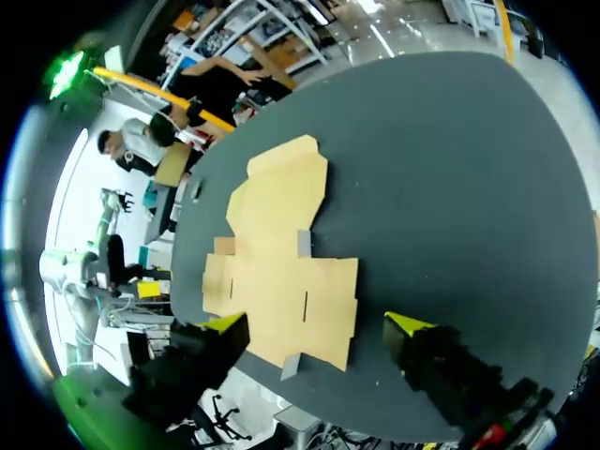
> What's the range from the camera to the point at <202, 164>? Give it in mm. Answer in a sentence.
Looking through the camera, the point at <202, 164> is about 687 millimeters away.
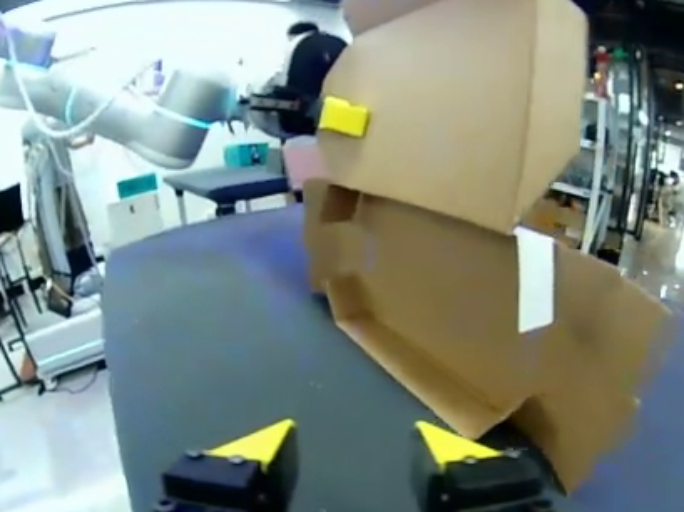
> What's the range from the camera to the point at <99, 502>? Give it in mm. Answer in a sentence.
Looking through the camera, the point at <99, 502> is about 703 millimeters away.
